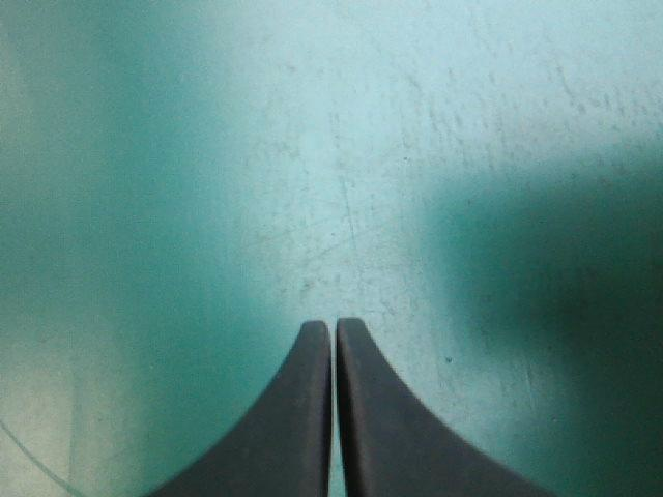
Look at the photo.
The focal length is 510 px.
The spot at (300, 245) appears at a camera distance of 30 cm.
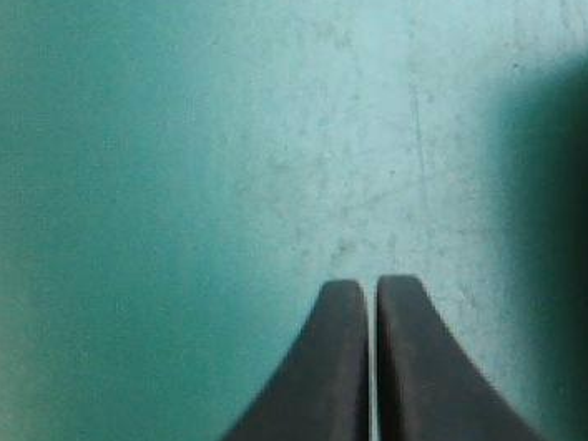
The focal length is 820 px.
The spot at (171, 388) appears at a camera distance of 29 cm.
